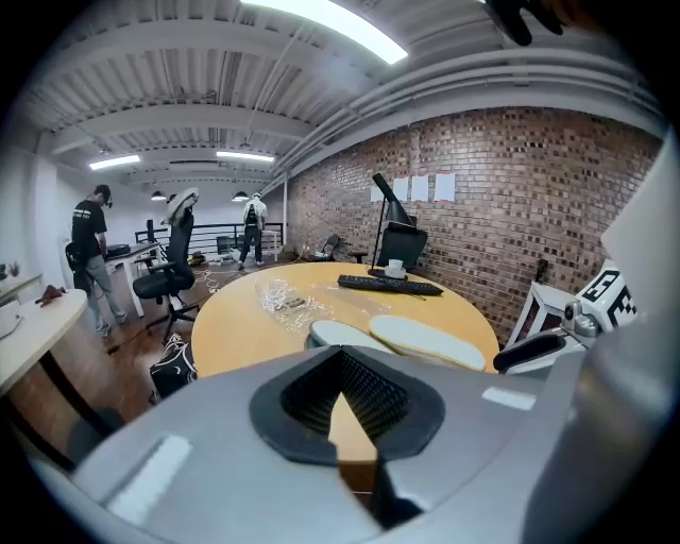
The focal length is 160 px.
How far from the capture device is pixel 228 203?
14.637 ft

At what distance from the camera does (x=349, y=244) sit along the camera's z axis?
2.727 meters

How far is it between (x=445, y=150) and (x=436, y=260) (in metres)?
1.226

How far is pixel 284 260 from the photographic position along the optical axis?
3933 millimetres

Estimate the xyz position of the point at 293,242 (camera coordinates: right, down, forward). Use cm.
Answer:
(-131.1, -77.6, 455.3)

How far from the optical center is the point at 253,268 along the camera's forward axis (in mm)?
3250

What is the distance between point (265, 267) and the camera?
3.365m

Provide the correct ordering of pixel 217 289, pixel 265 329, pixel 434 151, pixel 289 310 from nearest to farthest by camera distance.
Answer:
pixel 265 329
pixel 289 310
pixel 434 151
pixel 217 289

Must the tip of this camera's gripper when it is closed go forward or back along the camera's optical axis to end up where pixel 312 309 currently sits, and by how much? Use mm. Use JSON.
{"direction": "forward", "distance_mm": 317}

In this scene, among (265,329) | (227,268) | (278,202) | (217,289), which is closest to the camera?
(265,329)

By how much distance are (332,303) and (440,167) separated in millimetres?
1867

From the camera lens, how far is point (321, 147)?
2.916m

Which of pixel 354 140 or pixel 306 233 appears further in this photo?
pixel 306 233

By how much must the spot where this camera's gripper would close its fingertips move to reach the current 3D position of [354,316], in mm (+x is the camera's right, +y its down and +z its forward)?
(37, 80, 335)

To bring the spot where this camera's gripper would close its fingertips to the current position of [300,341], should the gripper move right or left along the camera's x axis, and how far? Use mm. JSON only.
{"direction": "left", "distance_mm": 93}

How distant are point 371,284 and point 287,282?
353 millimetres

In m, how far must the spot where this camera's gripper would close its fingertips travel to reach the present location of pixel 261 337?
0.303

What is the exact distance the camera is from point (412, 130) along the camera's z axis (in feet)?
4.940

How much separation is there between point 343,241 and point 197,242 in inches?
156.67

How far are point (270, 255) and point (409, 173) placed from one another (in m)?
3.980

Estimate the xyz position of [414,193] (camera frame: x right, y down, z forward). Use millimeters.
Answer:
(897, -890, 1684)

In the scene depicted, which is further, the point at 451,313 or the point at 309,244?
the point at 309,244

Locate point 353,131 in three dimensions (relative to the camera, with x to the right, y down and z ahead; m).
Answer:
(0.251, -2.377, 2.246)

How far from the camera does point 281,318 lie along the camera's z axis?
409 mm

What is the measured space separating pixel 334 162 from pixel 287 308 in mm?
3179

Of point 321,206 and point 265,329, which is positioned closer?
point 265,329

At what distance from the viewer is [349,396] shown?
0.092 metres
